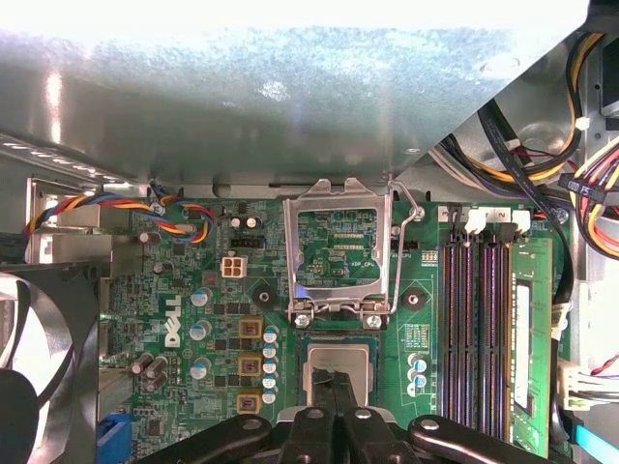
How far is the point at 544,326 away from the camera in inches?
6.24

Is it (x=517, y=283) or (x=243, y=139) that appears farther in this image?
(x=517, y=283)

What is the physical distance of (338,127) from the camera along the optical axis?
0.104 m

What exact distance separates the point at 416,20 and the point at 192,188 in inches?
6.78

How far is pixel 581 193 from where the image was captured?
16.1cm

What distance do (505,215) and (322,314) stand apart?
0.103 metres

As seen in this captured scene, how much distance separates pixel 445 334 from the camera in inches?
7.41

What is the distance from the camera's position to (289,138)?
0.383 feet

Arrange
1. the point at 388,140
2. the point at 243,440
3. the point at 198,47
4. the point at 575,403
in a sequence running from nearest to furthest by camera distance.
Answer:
the point at 198,47 < the point at 243,440 < the point at 388,140 < the point at 575,403

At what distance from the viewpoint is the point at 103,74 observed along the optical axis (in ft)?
0.241

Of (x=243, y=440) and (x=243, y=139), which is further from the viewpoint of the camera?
(x=243, y=139)

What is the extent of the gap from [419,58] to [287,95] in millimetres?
29

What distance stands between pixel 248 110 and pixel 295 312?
4.72 inches

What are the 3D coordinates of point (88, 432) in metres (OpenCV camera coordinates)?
(-0.083, 0.073, 0.141)

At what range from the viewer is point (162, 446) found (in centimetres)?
19.5

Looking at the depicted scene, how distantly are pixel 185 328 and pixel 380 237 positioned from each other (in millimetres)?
109

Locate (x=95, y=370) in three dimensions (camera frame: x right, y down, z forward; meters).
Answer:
(-0.082, 0.051, 0.145)

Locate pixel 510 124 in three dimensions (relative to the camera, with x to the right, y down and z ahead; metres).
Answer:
(0.110, -0.062, 0.209)

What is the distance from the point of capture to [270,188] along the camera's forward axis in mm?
207

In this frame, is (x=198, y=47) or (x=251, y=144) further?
(x=251, y=144)

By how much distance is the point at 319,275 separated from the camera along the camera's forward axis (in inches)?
7.71

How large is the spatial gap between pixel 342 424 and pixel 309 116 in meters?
0.084

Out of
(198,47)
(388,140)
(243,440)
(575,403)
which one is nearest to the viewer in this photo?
(198,47)
